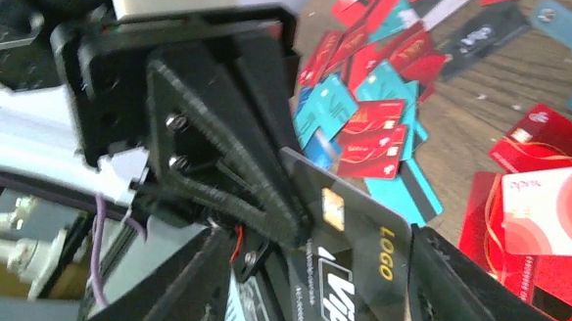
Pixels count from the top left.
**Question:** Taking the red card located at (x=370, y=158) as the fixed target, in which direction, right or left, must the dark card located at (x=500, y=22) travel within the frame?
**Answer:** Left.

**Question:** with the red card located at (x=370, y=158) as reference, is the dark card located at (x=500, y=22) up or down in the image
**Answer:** Up.

